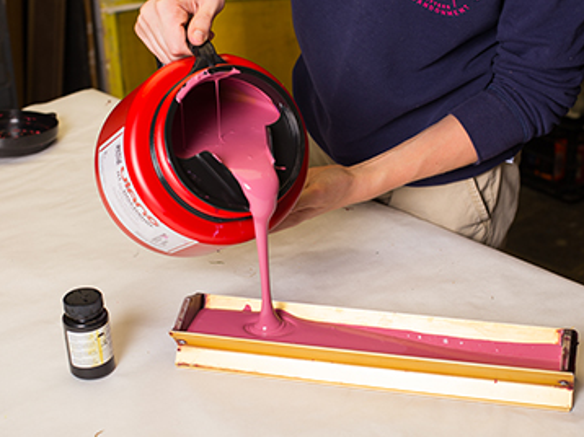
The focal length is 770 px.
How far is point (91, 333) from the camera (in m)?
0.97
